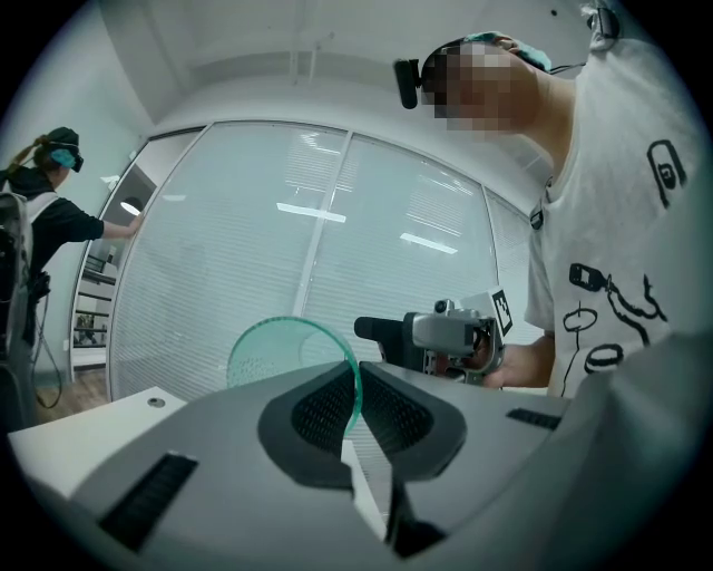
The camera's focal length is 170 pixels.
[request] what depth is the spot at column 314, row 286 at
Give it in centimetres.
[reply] 67.4
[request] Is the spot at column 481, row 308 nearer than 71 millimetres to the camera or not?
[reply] No.
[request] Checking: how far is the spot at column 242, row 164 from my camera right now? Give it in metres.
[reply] 0.715
